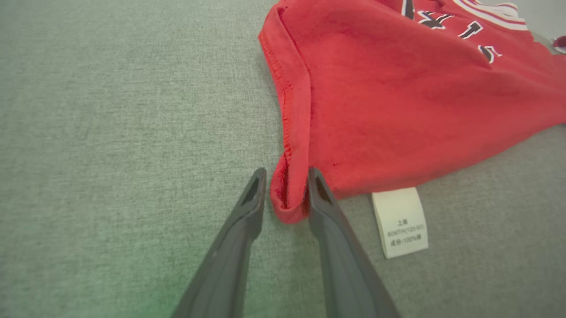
Quick one: depth of the spot at (382, 254)? Round it. 4 inches.
From the camera's point of view, which is nearer: the spot at (144, 232) or the spot at (476, 237)? The spot at (144, 232).
Between the spot at (96, 159) and the spot at (144, 232), what's the distance? Round it. 2 inches.
Please report the distance between the lens and the spot at (96, 159). Round it. 4 inches.
Give the depth of the spot at (361, 28) relative to the camera. Round it. 6 inches.
